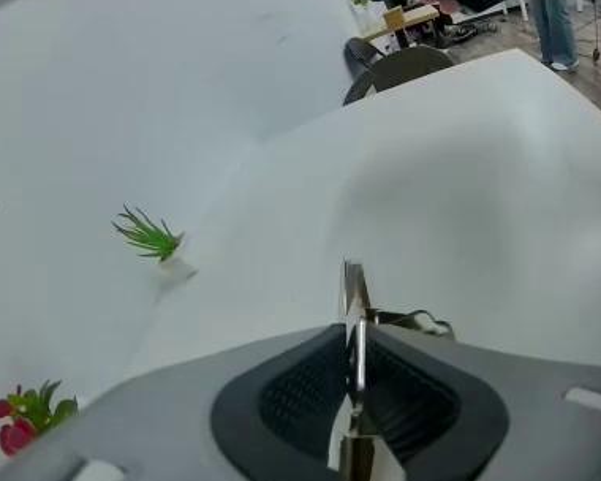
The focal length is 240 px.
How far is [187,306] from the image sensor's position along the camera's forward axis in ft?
1.055

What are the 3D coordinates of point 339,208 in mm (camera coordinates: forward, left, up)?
(258, -42, 36)

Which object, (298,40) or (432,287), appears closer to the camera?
(432,287)

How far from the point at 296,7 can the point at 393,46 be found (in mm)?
1530

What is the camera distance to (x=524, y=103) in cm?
16.7

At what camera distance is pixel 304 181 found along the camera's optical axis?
339 mm

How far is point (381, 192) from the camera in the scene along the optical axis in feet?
0.756

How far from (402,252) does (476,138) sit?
0.153 metres

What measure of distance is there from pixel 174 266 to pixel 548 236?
423mm

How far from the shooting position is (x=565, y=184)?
0.110 meters

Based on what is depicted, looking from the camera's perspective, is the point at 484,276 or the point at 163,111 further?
the point at 163,111

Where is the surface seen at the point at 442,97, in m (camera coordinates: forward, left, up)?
(0.265, -0.198, 0.206)

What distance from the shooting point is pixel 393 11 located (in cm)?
103.1

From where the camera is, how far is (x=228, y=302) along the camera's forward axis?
0.275 m

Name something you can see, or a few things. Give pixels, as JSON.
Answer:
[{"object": "thin metal strip", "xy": [355, 293]}]

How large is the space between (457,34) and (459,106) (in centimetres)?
335.4

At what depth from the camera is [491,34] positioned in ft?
5.409

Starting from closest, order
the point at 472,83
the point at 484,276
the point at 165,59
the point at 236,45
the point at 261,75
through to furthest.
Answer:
1. the point at 484,276
2. the point at 472,83
3. the point at 165,59
4. the point at 236,45
5. the point at 261,75
